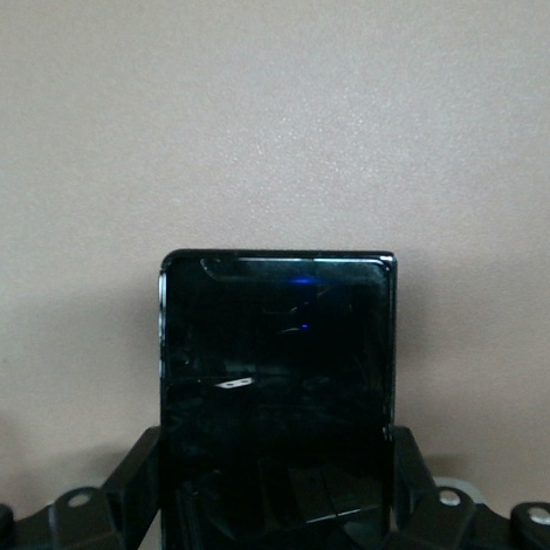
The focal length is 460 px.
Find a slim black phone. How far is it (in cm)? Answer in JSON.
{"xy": [280, 338], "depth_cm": 13.2}
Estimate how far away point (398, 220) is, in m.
0.143
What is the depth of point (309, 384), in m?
0.133
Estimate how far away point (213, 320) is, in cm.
13.3
